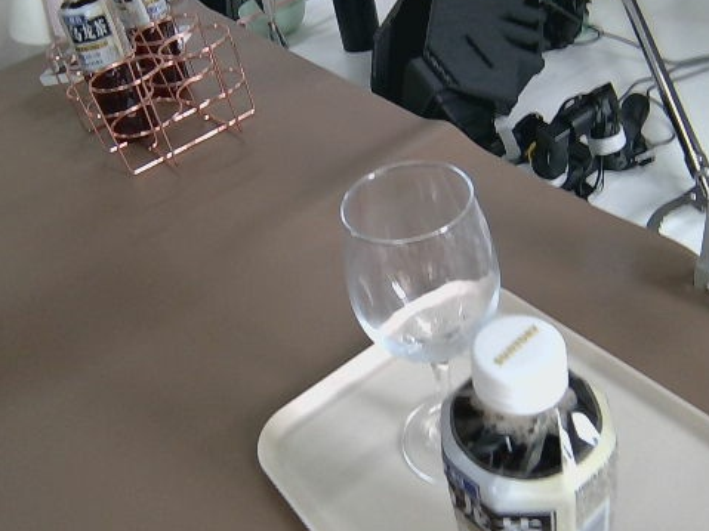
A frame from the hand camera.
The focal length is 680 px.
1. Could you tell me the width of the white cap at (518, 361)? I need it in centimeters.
3.6 centimeters
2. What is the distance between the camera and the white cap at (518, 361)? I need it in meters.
0.262 meters
